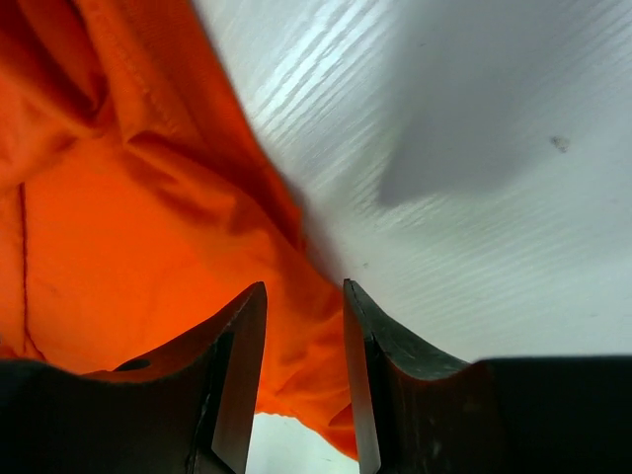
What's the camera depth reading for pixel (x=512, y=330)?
about 180 mm
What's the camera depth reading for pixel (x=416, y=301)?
about 189 mm
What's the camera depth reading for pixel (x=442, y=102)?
about 124 mm
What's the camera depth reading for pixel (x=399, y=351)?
about 83 mm
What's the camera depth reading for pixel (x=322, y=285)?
about 189 mm
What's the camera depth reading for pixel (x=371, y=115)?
about 135 mm
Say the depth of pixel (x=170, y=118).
about 143 mm
